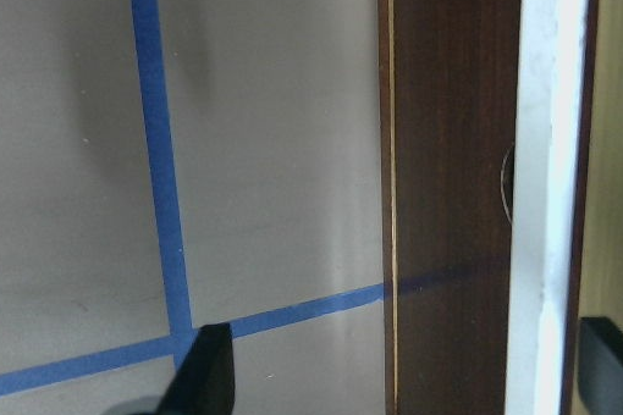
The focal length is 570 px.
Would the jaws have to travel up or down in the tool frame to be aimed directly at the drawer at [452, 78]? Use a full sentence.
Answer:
In gripper coordinates, pointing straight at the drawer at [452, 78] requires the gripper to move up.
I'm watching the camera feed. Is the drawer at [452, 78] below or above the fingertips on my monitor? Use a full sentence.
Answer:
The drawer at [452, 78] appears above the fingertips in the image.
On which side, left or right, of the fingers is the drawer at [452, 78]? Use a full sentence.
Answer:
Relative to the end effector, the drawer at [452, 78] falls on the right.
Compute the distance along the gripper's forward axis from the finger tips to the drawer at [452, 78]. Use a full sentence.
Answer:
The approach-axis offset between the TCP and the drawer at [452, 78] is 72 millimetres.
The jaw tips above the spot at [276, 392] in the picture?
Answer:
Yes.
